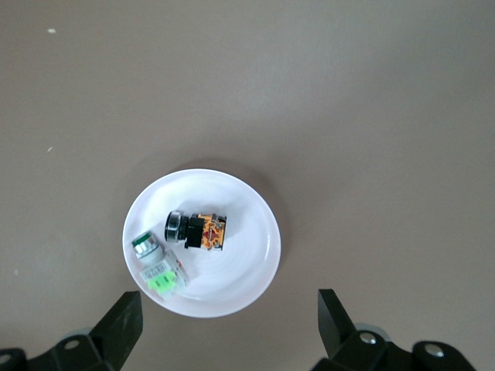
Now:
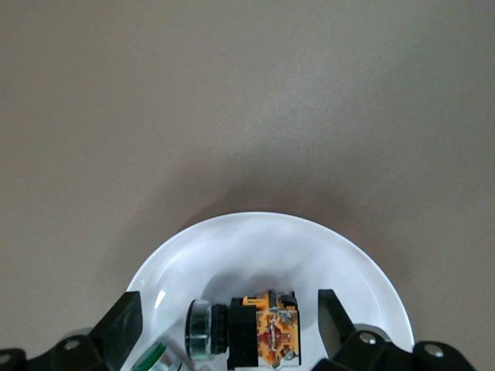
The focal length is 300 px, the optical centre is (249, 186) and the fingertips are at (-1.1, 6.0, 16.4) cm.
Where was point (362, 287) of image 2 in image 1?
[262, 220]
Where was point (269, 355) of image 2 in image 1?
[207, 243]
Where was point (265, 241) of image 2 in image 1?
[215, 187]
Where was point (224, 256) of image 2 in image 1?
[191, 192]
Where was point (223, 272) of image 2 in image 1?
[190, 200]
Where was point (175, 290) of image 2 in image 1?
[161, 205]
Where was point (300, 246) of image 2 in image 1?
[234, 193]
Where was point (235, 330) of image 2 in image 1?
[191, 228]
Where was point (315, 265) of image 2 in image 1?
[240, 205]
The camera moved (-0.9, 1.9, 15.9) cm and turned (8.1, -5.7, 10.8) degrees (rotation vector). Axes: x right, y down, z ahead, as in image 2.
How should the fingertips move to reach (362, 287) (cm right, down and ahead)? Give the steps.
Match in image 1: (262, 220)
Lens distortion: small
Corrected for the turn = (262, 220) rotated by (-8.1, 5.7, -10.8) degrees = (303, 258)
Shift in x = 303 - 362 = -59 px
Pixels from centre = 303 - 249 = 54 px
Depth = (focal length × move right - pixels from centre × move ahead) / shift = (300 × (-0.9) - 54 × 15.9) / (-59) = (-270 - 858.6) / (-59) = -1128.6 / (-59) = 19.1 cm
Right of the camera = (x - centre x) × depth / focal length = (362 - 249) × 19.1 / 300 = 7.2 cm
Down from the camera = (y - centre y) × depth / focal length = (287 - 186) × 19.1 / 300 = 6.4 cm
From the fingertips = (right, down, depth) - fingertips = (7.2, 6.4, 19.1) - (-1.1, 6.0, 16.4) = (8.3, 0.4, 2.7) cm
If I closed now, would that point be between the fingertips? no
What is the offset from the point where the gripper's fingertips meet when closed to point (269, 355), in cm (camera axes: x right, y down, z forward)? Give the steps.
Match in image 1: (207, 243)
Lens distortion: small
Corrected for the turn = (207, 243) rotated by (-8.1, 5.7, -10.8) degrees = (252, 292)
Shift in y = 292 - 355 = -63 px
Pixels from centre = 292 - 186 = 106 px
Depth = (focal length × move down - pixels from centre × move ahead) / shift = (300 × 1.9 - 106 × 15.9) / (-63) = (570 - 1685.4) / (-63) = -1115.4 / (-63) = 17.7 cm
Right of the camera = (x - centre x) × depth / focal length = (269 - 249) × 17.7 / 300 = 1.2 cm
Down from the camera = (y - centre y) × depth / focal length = (355 - 186) × 17.7 / 300 = 10.0 cm
From the fingertips = (right, down, depth) - fingertips = (1.2, 10.0, 17.7) - (-1.1, 6.0, 16.4) = (2.3, 4.0, 1.3) cm
If I closed now, would that point be between the fingertips? no
